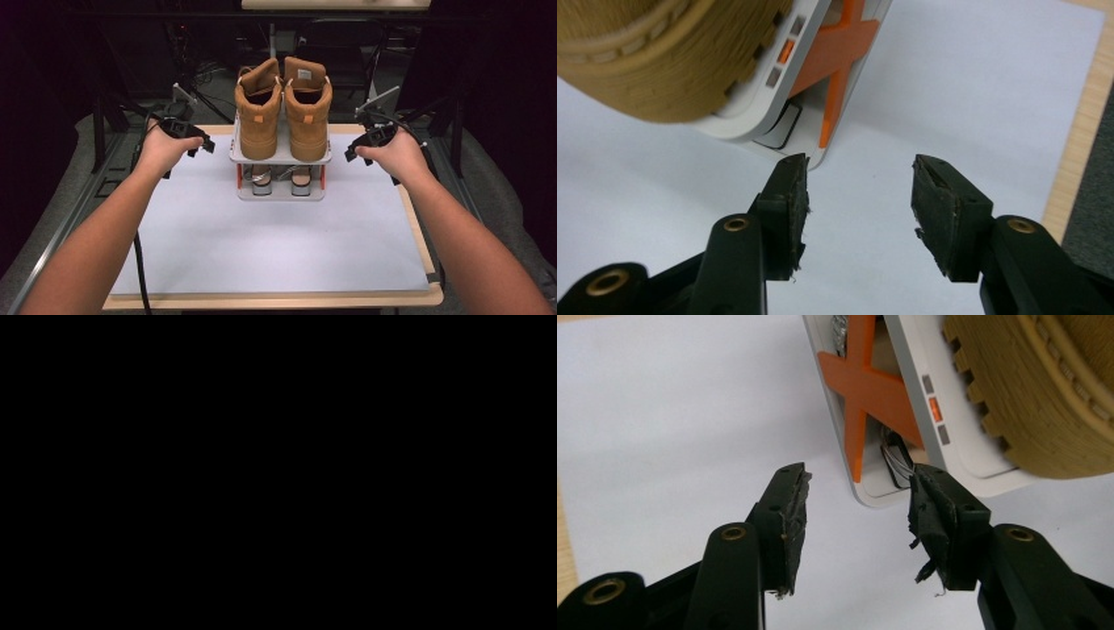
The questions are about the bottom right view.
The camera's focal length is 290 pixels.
In this image, the depth of the orange cross brace located at (866, 394) is roughly 20.7cm.
In this image, the depth of the boot located at (1029, 388) is roughly 11.9cm.
In this image, the depth of the surface at (879, 612) is roughly 29.0cm.
In this image, the depth of the surface at (985, 395) is roughly 13.7cm.
In this image, the depth of the surface at (1033, 345) is roughly 11.2cm.
In this image, the depth of the surface at (1024, 391) is roughly 12.1cm.
